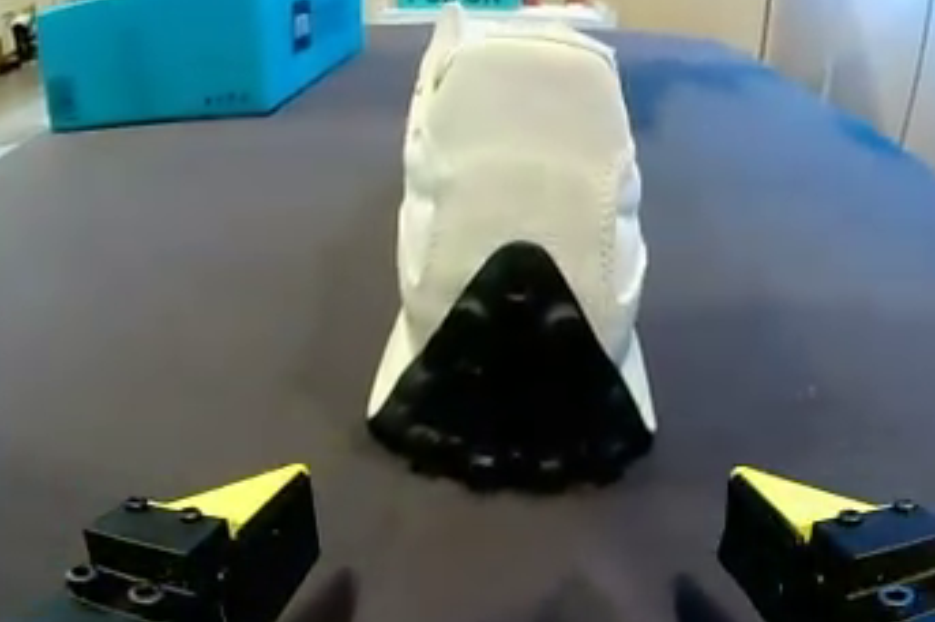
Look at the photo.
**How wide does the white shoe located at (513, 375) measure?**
0.062 meters.

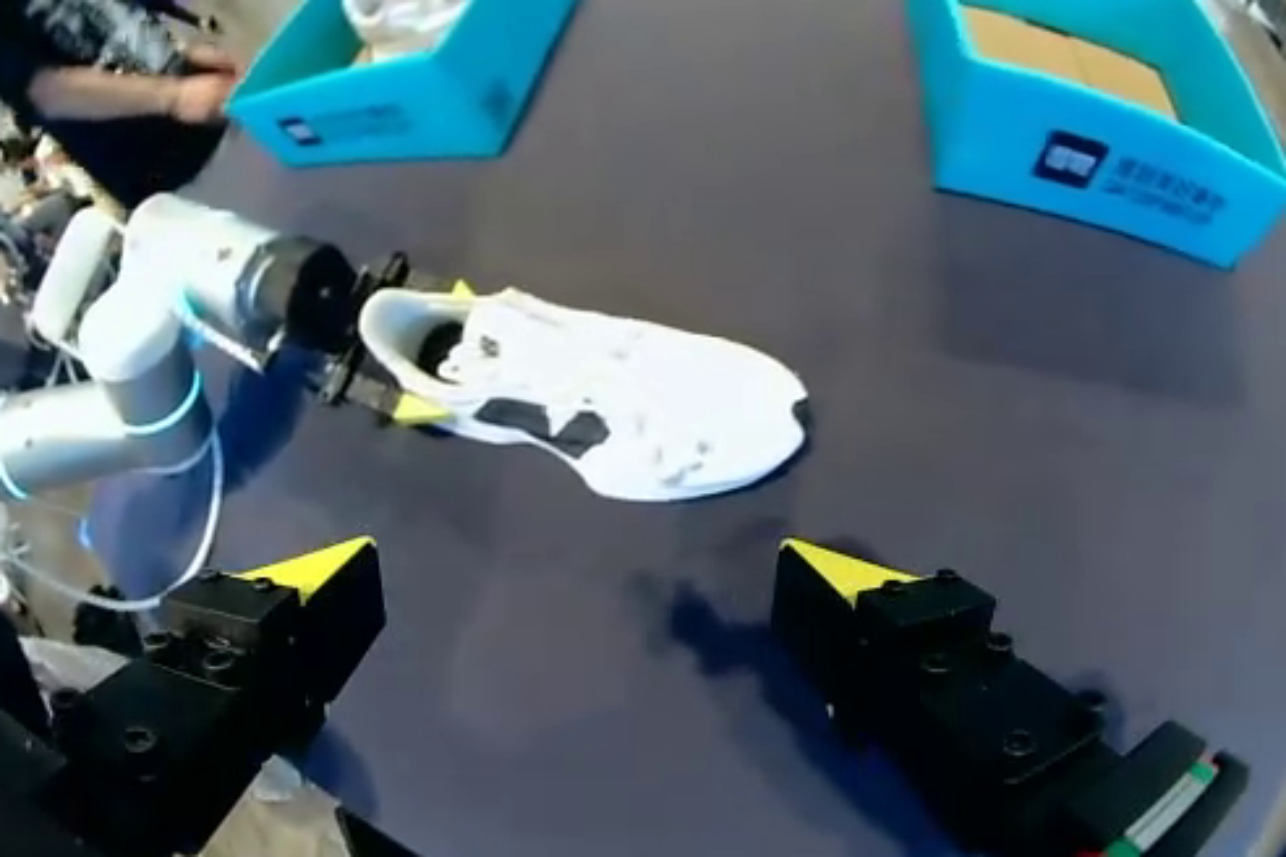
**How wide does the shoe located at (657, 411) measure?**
0.092 meters.

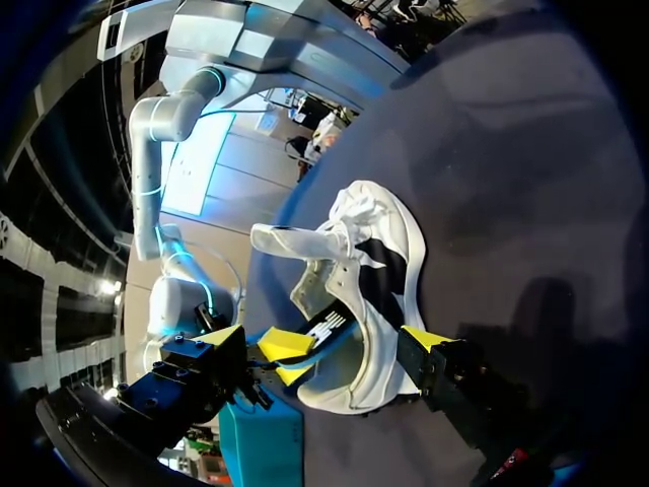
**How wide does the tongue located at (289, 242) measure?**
0.025 meters.

